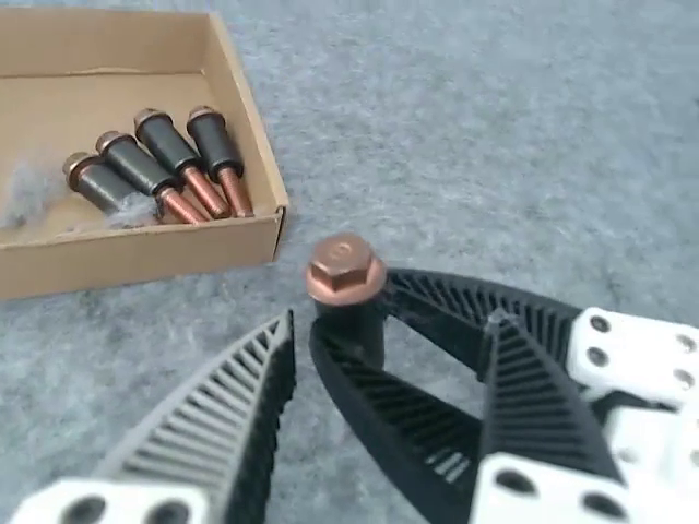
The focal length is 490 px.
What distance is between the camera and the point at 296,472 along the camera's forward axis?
19.2 centimetres

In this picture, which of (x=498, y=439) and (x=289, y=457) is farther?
(x=289, y=457)

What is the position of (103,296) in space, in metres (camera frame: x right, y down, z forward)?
(-0.110, 0.013, 0.222)

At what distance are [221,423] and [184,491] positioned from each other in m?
0.019

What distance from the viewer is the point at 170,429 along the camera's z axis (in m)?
0.090

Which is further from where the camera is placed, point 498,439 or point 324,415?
point 324,415

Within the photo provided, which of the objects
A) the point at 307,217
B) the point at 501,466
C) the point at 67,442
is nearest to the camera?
the point at 501,466

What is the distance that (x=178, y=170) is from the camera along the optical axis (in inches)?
9.95

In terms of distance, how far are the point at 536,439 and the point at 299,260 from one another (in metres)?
0.187

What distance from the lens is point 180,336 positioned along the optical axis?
21.7cm

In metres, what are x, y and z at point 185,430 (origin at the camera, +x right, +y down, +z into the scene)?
(-0.030, 0.030, 0.090)

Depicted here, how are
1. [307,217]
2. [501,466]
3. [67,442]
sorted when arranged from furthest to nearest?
[307,217] → [67,442] → [501,466]

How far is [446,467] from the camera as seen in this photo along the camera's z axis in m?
0.094

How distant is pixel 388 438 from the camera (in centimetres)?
10.2

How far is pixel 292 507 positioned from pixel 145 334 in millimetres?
95

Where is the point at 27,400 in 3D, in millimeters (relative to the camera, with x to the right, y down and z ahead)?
(-125, 51, 191)

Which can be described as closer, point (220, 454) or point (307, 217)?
point (220, 454)

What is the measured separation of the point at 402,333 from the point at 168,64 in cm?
22.6

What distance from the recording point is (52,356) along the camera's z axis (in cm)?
20.3

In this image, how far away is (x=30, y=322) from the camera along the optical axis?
20.9 cm

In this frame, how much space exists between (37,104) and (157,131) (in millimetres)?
84

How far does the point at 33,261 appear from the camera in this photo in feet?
0.643

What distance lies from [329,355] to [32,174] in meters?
0.213
